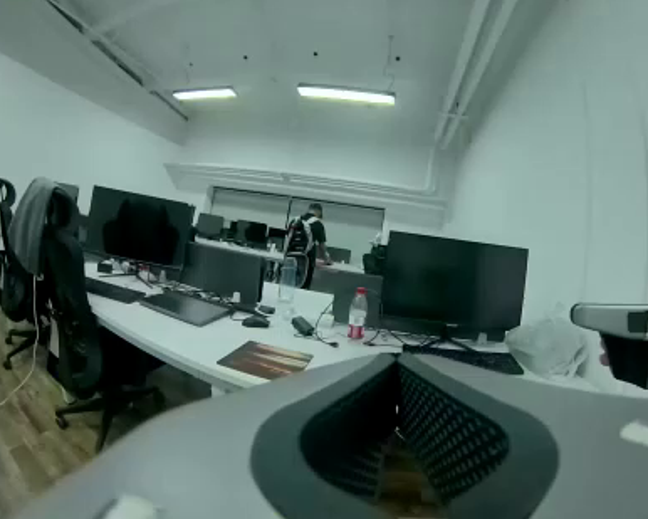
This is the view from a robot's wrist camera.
Looking through the camera, the spot at pixel (x=207, y=180) is about 16.1 feet away.
The estimated depth of the spot at pixel (x=548, y=195) from the camera is 3.3 feet.
Between the spot at pixel (x=444, y=222) and the spot at pixel (x=324, y=79), the one more in the foreground is the spot at pixel (x=324, y=79).
A string stretched from the spot at pixel (x=324, y=79) to the spot at pixel (x=237, y=59) would measure 4.4 feet.
